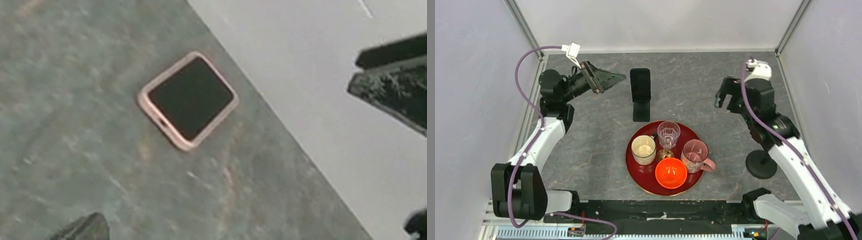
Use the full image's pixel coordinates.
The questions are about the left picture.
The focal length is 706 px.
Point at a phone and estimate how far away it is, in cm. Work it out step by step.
Position in the image: (187, 99)
Edge pixels: (164, 72), (215, 128)
Apparent size = √((215 - 164)² + (128 - 72)²) = 76 px
Actual size ≈ 8.0 cm
Distance = focal length · actual size / apparent size = 706 · 8.0 / 76 = 74.3 cm
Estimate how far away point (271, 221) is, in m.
0.761
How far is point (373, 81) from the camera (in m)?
0.421
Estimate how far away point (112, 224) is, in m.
0.577
